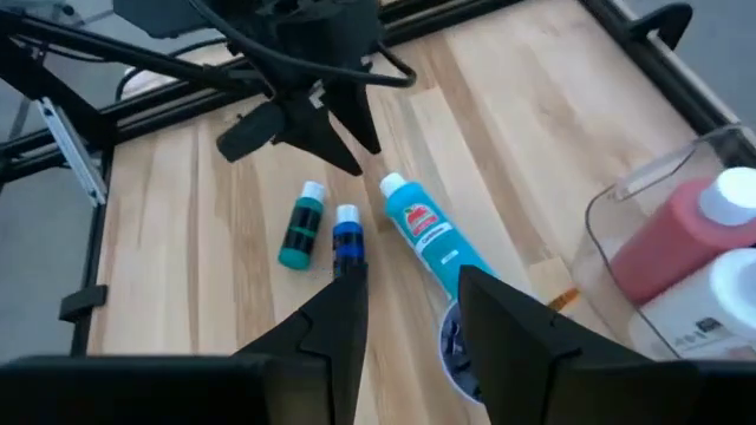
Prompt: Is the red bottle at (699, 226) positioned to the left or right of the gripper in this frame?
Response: The answer is right.

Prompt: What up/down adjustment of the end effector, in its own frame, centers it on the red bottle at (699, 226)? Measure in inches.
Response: The up/down offset of the red bottle at (699, 226) from the tool axis, in the end effector's frame, is 1.2 in down.

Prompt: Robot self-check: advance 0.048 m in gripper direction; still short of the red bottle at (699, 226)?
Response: yes

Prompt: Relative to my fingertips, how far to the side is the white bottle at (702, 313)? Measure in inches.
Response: I'd say 7.3 in to the right.

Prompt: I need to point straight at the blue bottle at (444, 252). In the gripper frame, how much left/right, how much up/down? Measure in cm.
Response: Go 5.1 cm to the right and 10.1 cm down.

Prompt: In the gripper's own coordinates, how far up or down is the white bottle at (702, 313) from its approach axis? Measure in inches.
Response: Move 3.2 in down.

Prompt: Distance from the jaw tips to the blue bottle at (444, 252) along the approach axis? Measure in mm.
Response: Looks like 224 mm.

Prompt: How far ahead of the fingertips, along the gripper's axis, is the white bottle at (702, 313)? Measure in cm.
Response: Approximately 9.8 cm.

